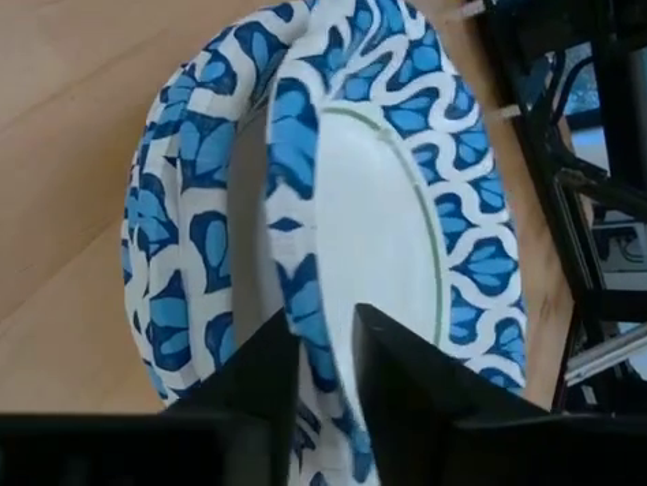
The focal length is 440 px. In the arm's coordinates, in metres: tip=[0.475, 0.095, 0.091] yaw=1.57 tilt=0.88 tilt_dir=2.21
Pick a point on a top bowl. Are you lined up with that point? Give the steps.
Top bowl: pixel (378, 199)
Where the gripper would land if lowered straight down: (155, 315)
Gap right in the image ≈ 0.087 m
Gap up in the image ≈ 0.052 m
Image right, in the arm's axes = (cos(yaw), sin(yaw)) = (cos(1.57), sin(1.57)) = (0.001, 1.000)
Image up, in the arm's axes = (-sin(yaw), cos(yaw)) = (-1.000, 0.001)
Move = gap right · image right + gap up · image up = 0.087 · (0.001, 1.000) + 0.052 · (-1.000, 0.001) = (-0.052, 0.087) m
New position = tip + move = (0.475, 0.095) + (-0.052, 0.087) = (0.423, 0.182) m
Distance to move = √((-0.052)² + 0.087²) = 0.101 m
Lined up (within 0.02 m)? 0.101 ≥ 0.02, so no
